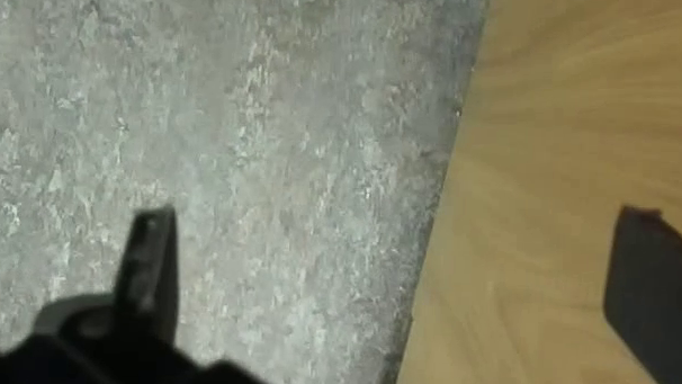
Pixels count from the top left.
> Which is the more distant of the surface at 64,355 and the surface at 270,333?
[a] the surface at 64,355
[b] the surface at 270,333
[b] the surface at 270,333
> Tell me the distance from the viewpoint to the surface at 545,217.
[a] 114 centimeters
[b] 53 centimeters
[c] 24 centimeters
[b] 53 centimeters
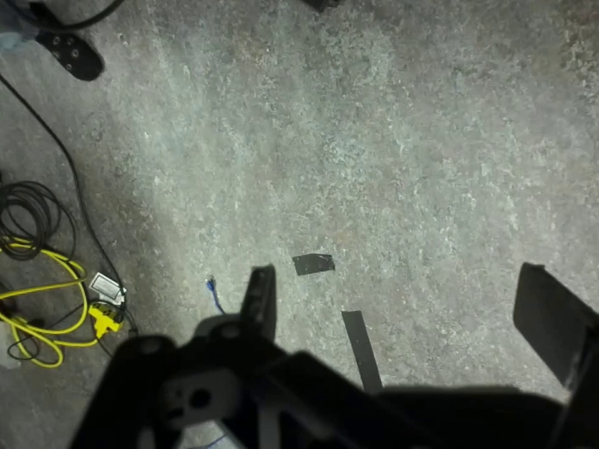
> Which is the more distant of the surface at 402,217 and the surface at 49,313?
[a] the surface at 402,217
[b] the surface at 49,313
[b] the surface at 49,313
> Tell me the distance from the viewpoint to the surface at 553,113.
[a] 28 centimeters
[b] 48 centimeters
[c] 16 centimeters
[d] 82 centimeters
[d] 82 centimeters
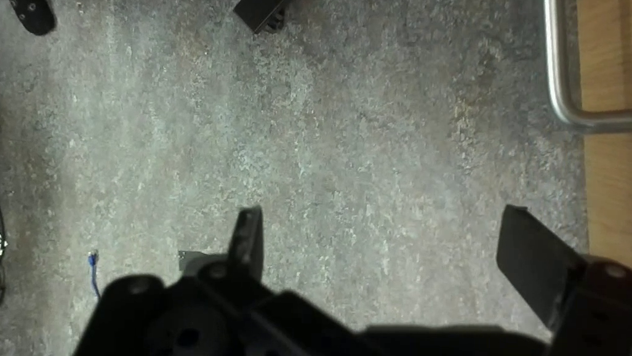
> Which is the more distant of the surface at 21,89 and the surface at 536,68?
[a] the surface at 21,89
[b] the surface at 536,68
[a] the surface at 21,89
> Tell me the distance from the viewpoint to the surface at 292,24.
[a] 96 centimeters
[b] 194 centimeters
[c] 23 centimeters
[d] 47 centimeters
[a] 96 centimeters
